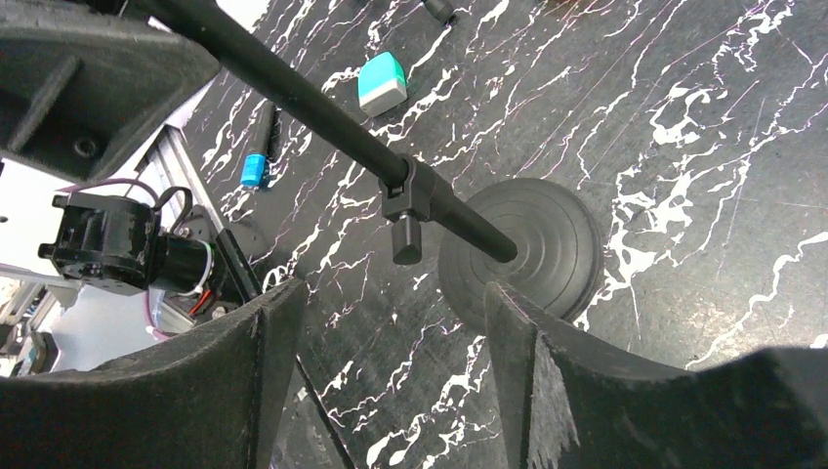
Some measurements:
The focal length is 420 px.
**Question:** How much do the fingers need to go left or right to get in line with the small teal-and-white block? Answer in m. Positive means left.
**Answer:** +0.019

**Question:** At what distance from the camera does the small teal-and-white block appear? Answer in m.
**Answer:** 0.388

